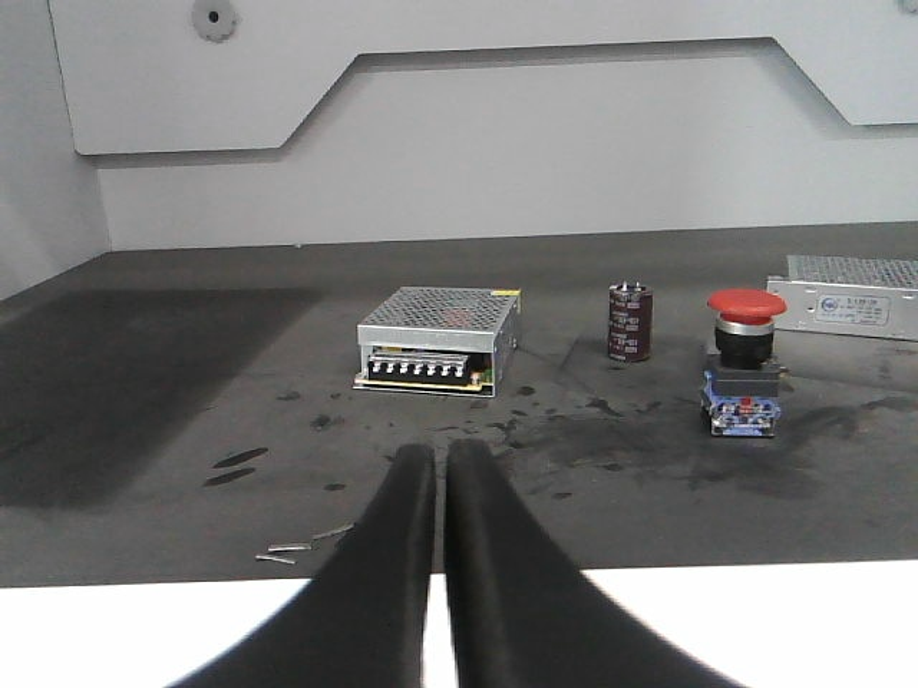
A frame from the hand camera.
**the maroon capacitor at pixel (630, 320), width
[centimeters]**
~2.9 centimeters

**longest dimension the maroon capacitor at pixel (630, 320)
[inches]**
~2.2 inches

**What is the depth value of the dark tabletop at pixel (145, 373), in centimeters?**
~52.8 centimeters

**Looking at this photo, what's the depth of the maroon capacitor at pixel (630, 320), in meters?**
~0.502 meters

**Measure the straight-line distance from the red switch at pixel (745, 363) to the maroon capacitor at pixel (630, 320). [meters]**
~0.121 meters

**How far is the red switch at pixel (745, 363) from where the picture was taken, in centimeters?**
~38.7 centimeters

